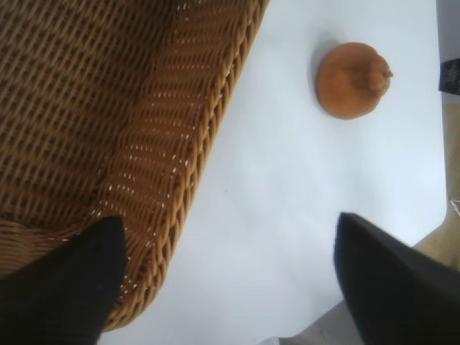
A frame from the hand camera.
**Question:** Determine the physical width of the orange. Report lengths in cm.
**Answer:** 8.1

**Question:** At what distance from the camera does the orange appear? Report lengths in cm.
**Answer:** 41.9

